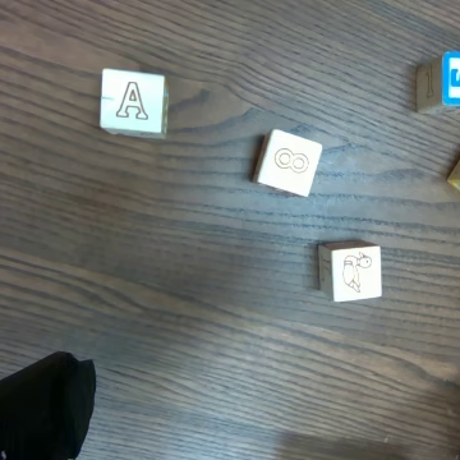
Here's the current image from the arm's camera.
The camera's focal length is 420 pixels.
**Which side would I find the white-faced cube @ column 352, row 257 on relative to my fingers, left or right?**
Right, as far as I can tell.

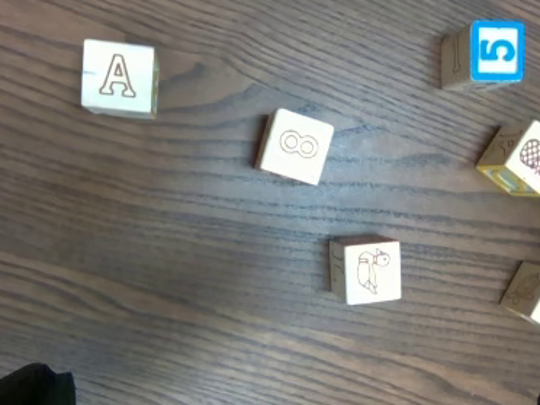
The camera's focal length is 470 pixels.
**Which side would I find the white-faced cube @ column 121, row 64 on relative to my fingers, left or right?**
Left, as far as I can tell.

